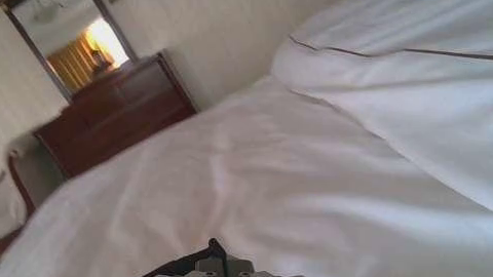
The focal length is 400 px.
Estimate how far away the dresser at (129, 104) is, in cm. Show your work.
Actual span ≈ 115.5 cm
Edges: (47, 147), (177, 80)
Apparent span = sqrt((177 - 47)^2 + (147 - 80)^2) = 146 px
Depth = focal length * actual span / apparent span = 400 * 115.5 / 146 = 316.4 cm
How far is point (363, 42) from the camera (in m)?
0.783
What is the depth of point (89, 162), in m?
3.195
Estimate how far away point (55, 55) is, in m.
3.332
